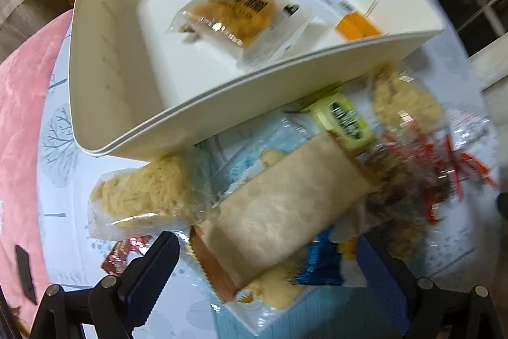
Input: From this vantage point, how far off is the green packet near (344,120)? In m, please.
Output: 0.188
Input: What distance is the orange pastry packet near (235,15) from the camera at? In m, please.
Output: 0.163
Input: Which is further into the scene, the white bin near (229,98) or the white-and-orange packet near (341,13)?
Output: white-and-orange packet
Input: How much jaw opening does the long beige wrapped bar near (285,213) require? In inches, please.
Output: 2.1
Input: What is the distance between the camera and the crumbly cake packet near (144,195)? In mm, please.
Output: 143
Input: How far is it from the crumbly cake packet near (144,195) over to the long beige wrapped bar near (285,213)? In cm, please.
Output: 9.7
